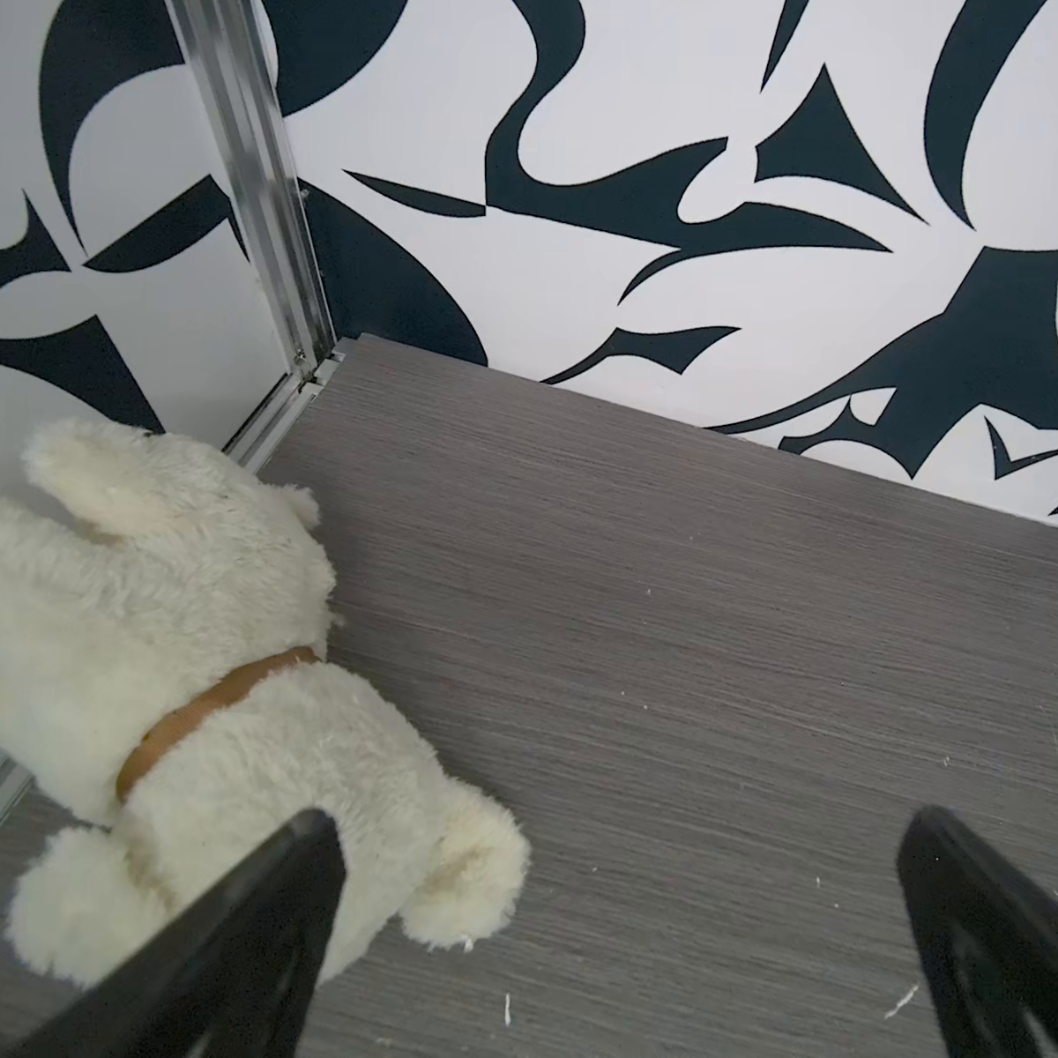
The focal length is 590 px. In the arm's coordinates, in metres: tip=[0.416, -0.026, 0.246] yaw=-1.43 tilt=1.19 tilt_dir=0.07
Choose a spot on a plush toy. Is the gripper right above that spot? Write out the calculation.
Plush toy: at (142, 659)
Going straight down, the gripper lands at: (525, 983)
Offset right in the image: about -0.156 m
Offset up in the image: about 0.082 m
Image right, in the arm's axes = (cos(yaw), sin(yaw)) = (cos(-1.43), sin(-1.43)) = (0.140, -0.990)
Image up, in the arm's axes = (-sin(yaw), cos(yaw)) = (0.990, 0.140)
Move = offset right * image right + offset up * image up = -0.156 * (0.140, -0.990) + 0.082 * (0.990, 0.140) = (0.059, 0.166) m
New position = tip + move = (0.416, -0.026) + (0.059, 0.166) = (0.475, 0.140) m
Length of the move = sqrt(0.059^2 + 0.166^2) = 0.176 m
Lined up (within 0.02 m)? 0.176 >= 0.02, so no
